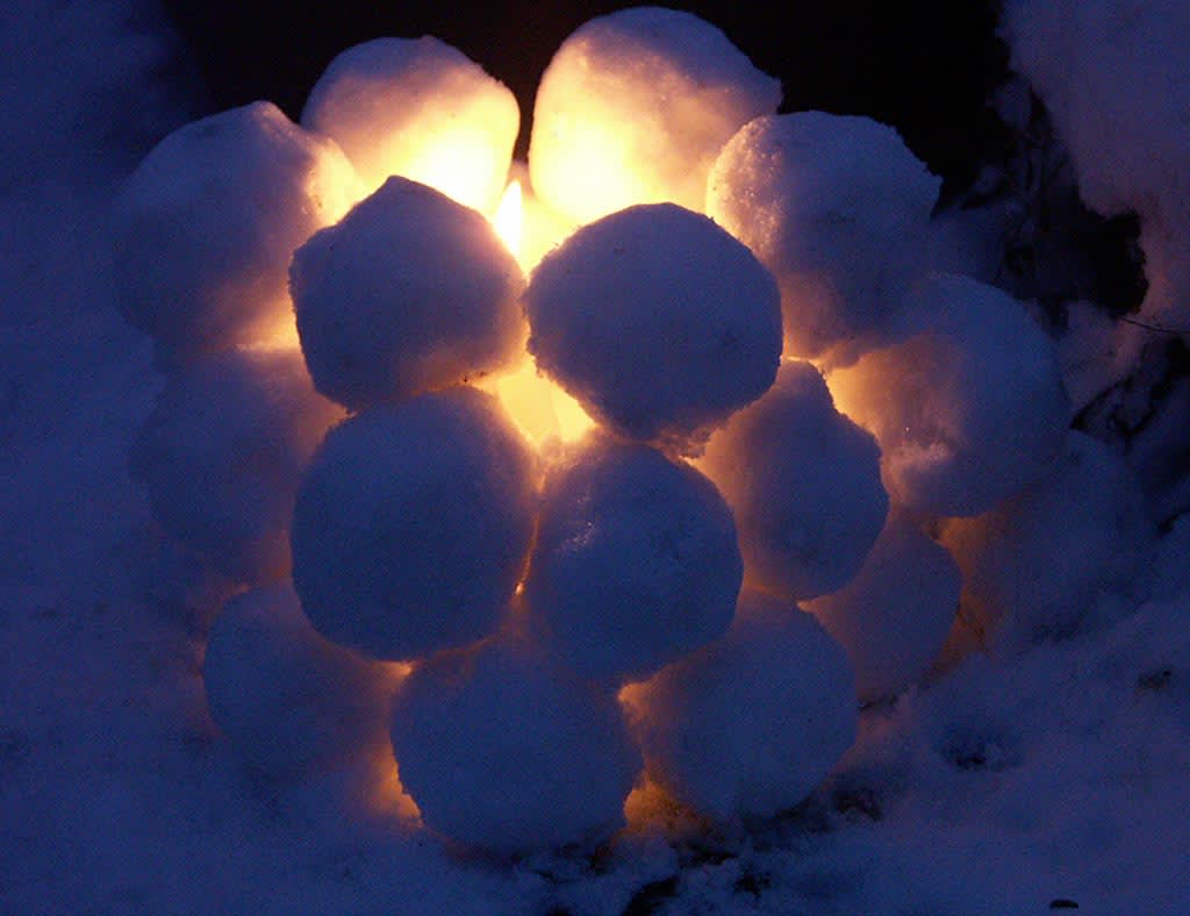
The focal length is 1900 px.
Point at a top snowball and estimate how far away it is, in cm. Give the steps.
Position in the image: (224, 226)
Edge pixels: (148, 331), (295, 126)
Size in the image = sqrt((295 - 148)^2 + (331 - 126)^2) = 252 px
True size ≈ 9.9 cm
Distance from the camera = focal length * true size / size in the image = 1900 * 9.9 / 252 = 74.6 cm
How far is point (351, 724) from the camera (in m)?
0.733
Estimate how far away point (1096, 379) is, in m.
0.843
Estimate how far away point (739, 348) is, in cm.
67.4
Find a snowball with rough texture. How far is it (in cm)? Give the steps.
Position in the image: (413, 526)
Edge pixels: (349, 645), (485, 395)
Size in the image = sqrt((485 - 349)^2 + (645 - 395)^2) = 285 px
True size ≈ 10.1 cm
Distance from the camera = focal length * true size / size in the image = 1900 * 10.1 / 285 = 67.3 cm
